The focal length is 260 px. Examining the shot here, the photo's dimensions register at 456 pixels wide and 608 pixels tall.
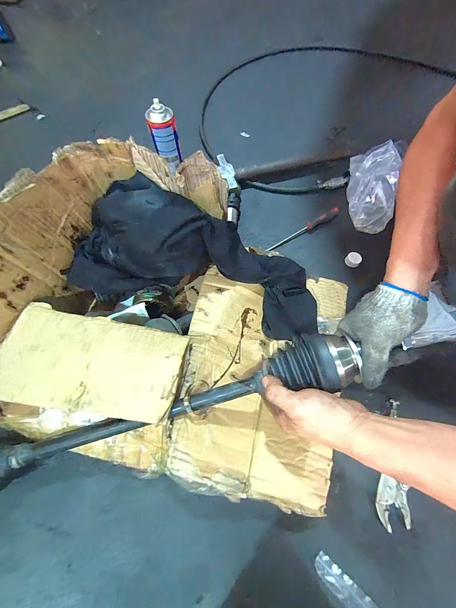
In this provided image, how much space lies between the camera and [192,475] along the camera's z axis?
0.355 m

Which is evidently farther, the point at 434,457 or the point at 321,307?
the point at 321,307

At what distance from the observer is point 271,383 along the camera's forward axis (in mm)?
322

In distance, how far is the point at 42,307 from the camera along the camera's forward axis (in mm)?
420

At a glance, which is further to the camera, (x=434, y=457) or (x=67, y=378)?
(x=67, y=378)

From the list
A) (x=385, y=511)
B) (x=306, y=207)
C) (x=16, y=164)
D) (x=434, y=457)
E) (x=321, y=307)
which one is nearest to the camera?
(x=434, y=457)

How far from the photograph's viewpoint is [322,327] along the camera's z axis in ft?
1.661

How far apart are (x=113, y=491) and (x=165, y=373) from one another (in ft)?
0.707

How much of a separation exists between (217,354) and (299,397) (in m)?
0.173

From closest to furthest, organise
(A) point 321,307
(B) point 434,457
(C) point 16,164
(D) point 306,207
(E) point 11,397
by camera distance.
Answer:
(B) point 434,457 → (E) point 11,397 → (A) point 321,307 → (D) point 306,207 → (C) point 16,164

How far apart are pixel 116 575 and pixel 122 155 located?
2.026 ft

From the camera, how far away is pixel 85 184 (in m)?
0.464

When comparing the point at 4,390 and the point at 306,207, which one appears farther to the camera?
the point at 306,207

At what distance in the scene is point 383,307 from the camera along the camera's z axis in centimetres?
31.6

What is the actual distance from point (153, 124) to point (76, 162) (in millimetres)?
245

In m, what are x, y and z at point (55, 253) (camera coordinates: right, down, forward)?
(-0.289, -0.088, 0.453)

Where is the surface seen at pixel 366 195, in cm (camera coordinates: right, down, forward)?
(32.2, -25.3, 56.3)

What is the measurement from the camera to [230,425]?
406 millimetres

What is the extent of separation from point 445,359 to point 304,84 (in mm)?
1271

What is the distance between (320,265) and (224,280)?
28.7cm

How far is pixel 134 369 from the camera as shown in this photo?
38.8 cm

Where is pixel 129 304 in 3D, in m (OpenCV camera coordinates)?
(-0.197, -0.004, 0.543)

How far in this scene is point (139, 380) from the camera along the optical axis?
0.381 meters
